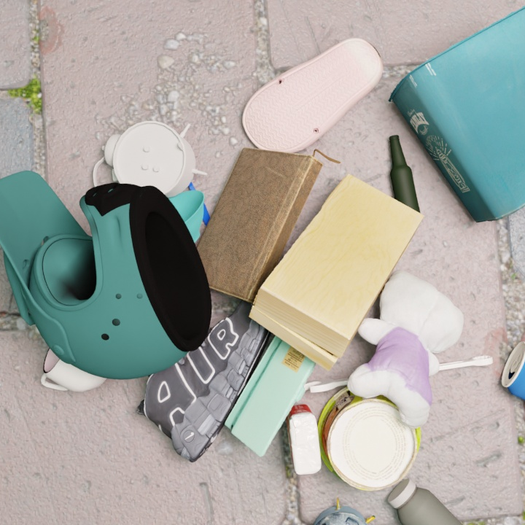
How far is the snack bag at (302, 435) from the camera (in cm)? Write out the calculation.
Edges: (300, 404), (309, 474)
Actual span across the view ~ 9.6 cm
Apparent span = sqrt((309 - 300)**2 + (474 - 404)**2) = 71 px
Focal length ~ 670 px
Distance from the camera = focal length * actual span / apparent span = 670 * 9.6 / 71 = 90.6 cm
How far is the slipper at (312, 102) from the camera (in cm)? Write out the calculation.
Edges: (250, 141), (377, 51)
Actual span across the view ~ 22.3 cm
Apparent span = sqrt((377 - 250)**2 + (141 - 51)**2) = 156 px
Distance from the camera = focal length * actual span / apparent span = 670 * 22.3 / 156 = 95.8 cm
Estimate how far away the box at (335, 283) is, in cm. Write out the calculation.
Edges: (380, 191), (285, 343)
Actual span across the view ~ 23.4 cm
Apparent span = sqrt((380 - 285)**2 + (343 - 191)**2) = 179 px
Distance from the camera = focal length * actual span / apparent span = 670 * 23.4 / 179 = 87.6 cm
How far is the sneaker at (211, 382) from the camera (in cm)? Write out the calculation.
Edges: (159, 430), (268, 333)
Actual span across the view ~ 19.9 cm
Apparent span = sqrt((268 - 159)**2 + (430 - 333)**2) = 146 px
Distance from the camera = focal length * actual span / apparent span = 670 * 19.9 / 146 = 91.3 cm
